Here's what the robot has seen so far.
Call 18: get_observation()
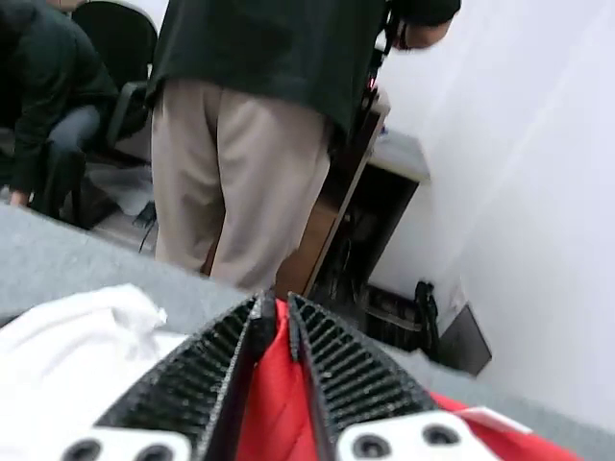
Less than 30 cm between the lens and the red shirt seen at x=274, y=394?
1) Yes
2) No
1
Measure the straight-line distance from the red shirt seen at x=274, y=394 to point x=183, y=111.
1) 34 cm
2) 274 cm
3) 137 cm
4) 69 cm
4
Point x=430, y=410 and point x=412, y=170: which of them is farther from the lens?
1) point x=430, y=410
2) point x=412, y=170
2
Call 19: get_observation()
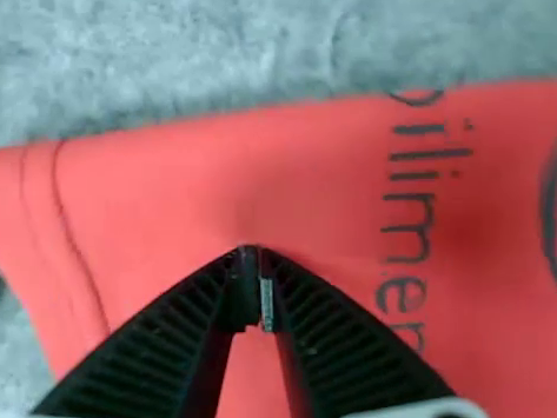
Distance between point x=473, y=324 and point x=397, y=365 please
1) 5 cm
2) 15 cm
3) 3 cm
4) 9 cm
1
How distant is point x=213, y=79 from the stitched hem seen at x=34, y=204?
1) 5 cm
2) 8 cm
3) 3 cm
1
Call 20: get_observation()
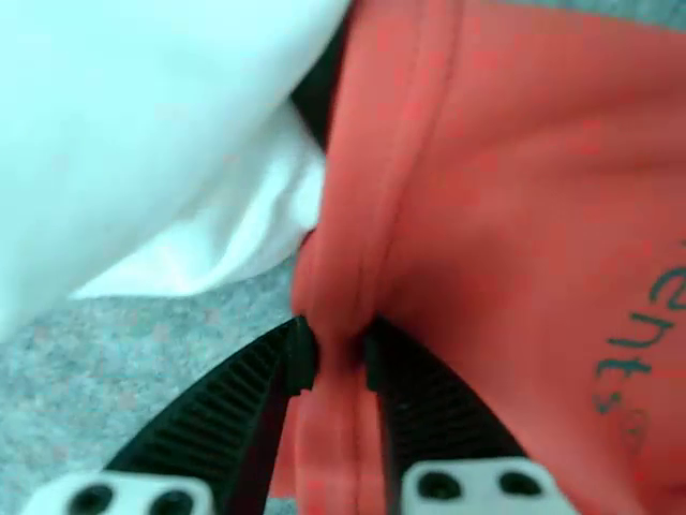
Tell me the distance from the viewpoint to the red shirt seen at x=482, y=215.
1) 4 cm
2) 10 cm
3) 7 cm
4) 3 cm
2
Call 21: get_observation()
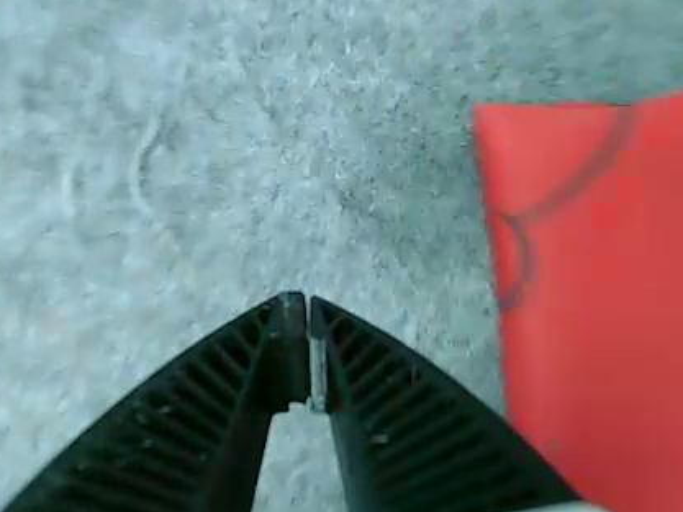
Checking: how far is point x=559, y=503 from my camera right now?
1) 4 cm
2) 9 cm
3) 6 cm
2
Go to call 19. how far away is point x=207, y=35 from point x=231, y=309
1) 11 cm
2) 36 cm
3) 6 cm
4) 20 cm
3
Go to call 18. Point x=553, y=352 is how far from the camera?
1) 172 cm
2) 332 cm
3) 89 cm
3
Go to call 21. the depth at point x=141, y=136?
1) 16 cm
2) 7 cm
1
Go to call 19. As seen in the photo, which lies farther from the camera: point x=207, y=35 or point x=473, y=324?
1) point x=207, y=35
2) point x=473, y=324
2
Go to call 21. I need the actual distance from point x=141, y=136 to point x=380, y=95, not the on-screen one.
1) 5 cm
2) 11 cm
1
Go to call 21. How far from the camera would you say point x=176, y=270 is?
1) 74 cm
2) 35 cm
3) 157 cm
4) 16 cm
4
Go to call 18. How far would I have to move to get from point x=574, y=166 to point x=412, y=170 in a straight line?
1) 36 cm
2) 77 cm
1
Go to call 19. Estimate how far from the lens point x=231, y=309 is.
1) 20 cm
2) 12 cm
2
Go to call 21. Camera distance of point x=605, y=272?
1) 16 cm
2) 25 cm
1
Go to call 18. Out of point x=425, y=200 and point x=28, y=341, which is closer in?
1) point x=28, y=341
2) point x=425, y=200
1
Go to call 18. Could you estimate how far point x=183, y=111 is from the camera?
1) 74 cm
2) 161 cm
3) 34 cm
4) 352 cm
1
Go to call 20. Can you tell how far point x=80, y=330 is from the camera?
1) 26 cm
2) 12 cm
2
